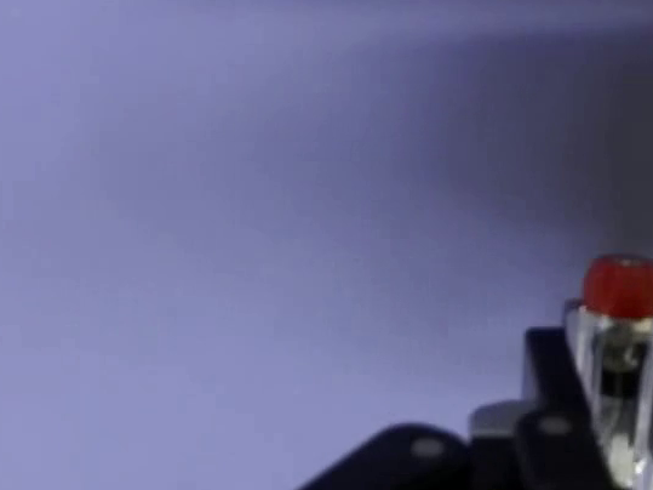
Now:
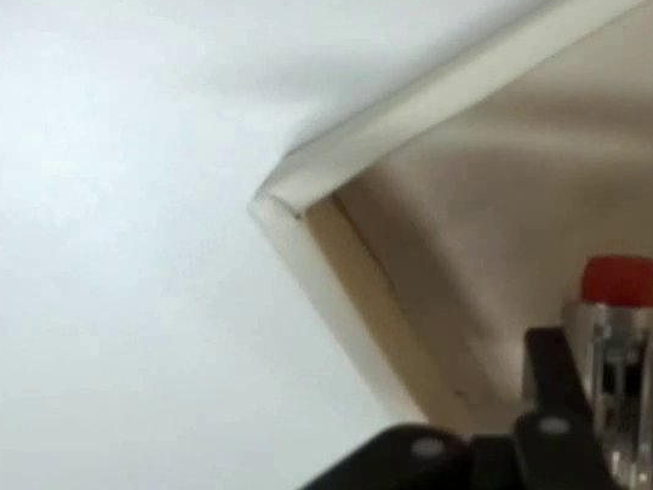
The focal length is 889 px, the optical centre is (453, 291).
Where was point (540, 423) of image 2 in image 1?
on the gripper
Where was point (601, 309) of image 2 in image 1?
moved
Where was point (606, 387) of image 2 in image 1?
moved
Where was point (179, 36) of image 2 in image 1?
out of view
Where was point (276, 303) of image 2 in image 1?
out of view
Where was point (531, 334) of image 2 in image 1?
on the gripper
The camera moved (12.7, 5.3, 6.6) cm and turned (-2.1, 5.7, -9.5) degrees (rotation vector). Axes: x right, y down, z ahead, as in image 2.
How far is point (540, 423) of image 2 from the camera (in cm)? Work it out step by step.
Match in image 1: it moves with the camera, so can't triangulate
Estimated depth ≈ 12.8 cm
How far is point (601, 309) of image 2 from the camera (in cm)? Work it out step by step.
Match in image 1: it moved, so can't triangulate
Estimated depth ≈ 16.0 cm
